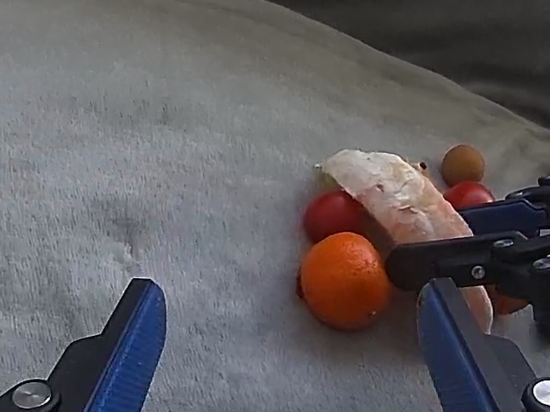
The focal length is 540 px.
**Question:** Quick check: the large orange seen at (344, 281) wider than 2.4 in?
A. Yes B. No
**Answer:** B

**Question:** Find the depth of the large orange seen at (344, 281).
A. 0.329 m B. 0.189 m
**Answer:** B

